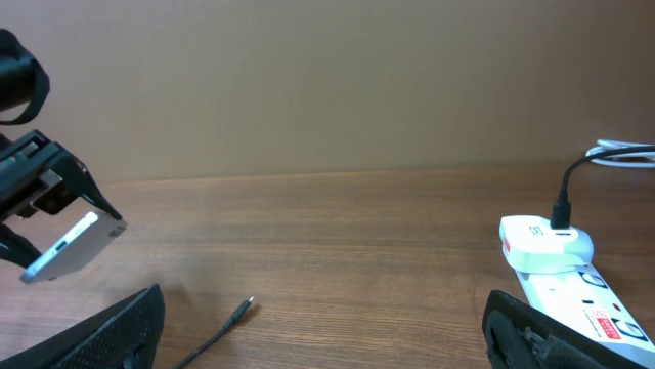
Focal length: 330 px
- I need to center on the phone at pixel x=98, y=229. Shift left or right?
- It's left for the phone at pixel x=98, y=229.
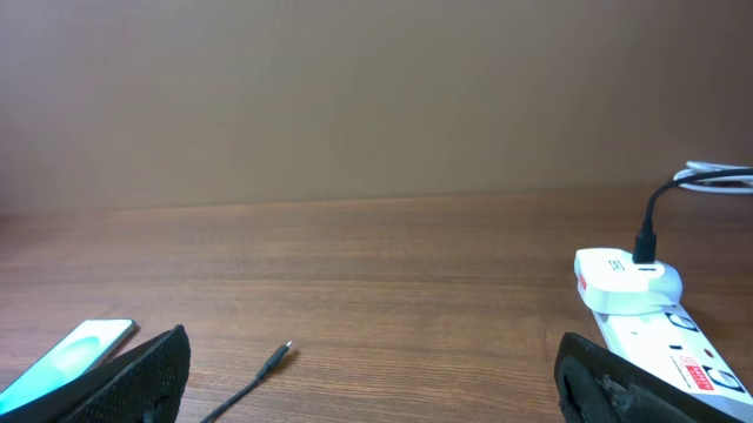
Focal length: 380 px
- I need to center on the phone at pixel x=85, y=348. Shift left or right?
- It's left for the phone at pixel x=85, y=348.
